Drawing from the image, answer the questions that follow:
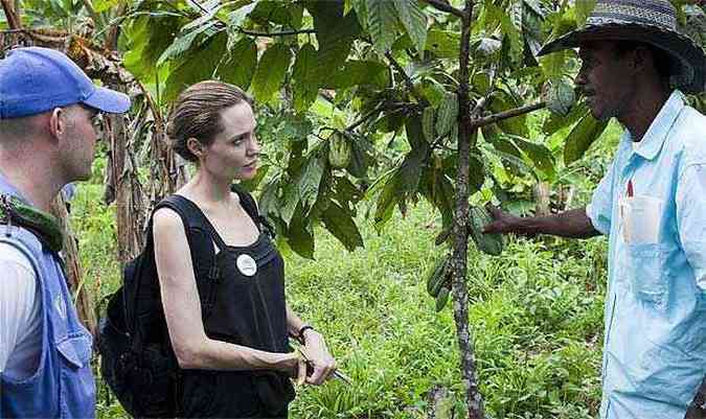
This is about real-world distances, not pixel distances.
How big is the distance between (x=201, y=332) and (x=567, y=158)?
123cm

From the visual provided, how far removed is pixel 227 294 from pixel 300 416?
1956 mm

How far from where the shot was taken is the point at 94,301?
163 inches

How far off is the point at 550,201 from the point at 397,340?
7.07 ft

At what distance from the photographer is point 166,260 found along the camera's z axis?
1.91 m

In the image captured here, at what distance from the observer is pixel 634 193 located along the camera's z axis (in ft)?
6.34

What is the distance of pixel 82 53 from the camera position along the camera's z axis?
11.1ft

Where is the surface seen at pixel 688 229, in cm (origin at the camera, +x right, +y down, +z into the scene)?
(67, 4, 174)

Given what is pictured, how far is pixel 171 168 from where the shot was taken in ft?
11.1

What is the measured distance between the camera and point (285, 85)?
2.57m

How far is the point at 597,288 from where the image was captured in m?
4.98

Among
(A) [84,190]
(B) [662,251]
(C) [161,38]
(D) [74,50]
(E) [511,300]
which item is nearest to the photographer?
(B) [662,251]

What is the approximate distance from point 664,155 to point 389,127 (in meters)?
0.87

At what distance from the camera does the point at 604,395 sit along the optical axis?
2049 millimetres

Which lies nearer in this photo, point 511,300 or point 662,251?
point 662,251

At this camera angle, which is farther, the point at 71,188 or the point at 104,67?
the point at 104,67

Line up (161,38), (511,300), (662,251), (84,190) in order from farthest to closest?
(84,190) → (511,300) → (161,38) → (662,251)

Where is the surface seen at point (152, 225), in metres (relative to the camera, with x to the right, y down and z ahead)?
(-0.45, 0.04, 1.96)

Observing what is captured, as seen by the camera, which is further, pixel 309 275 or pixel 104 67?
pixel 309 275

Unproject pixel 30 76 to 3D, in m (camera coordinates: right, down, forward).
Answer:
(-0.56, -0.23, 1.51)

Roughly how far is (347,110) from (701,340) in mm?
1549

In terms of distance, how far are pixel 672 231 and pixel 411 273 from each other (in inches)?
136

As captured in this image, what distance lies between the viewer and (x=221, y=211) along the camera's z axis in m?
2.07
